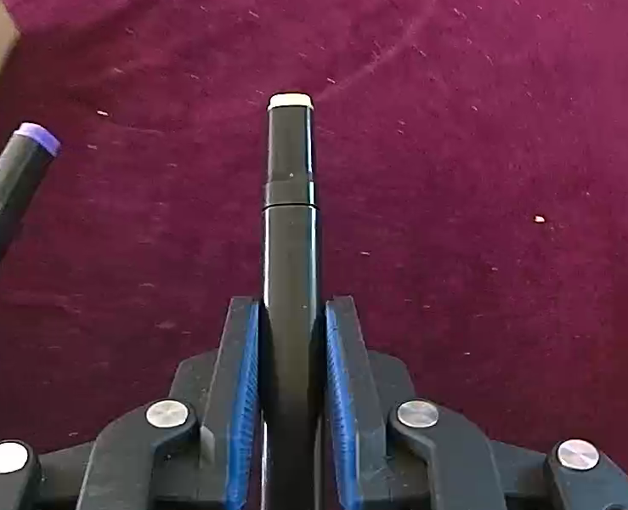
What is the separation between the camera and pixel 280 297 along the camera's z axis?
0.12 m

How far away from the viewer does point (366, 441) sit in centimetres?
7.8

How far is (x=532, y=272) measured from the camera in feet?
0.53

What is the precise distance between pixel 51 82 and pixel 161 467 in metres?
0.24

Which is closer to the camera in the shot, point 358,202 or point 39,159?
point 39,159

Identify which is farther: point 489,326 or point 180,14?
point 180,14

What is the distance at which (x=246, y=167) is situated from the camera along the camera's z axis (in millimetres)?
200

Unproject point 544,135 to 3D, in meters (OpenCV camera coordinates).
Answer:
(0.090, -0.044, 0.185)

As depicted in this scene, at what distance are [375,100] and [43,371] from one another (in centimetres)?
16.7

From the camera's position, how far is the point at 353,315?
111mm

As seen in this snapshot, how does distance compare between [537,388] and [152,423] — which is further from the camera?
[537,388]

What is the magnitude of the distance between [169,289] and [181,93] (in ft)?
0.32

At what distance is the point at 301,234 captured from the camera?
123mm

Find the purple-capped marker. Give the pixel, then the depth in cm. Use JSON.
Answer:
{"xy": [0, 187], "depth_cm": 12.9}

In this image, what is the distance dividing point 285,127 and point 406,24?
0.422 ft

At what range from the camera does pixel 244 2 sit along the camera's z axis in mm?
250

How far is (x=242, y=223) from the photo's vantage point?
188 millimetres

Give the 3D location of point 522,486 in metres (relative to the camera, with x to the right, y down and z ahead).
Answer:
(0.033, 0.038, 0.074)
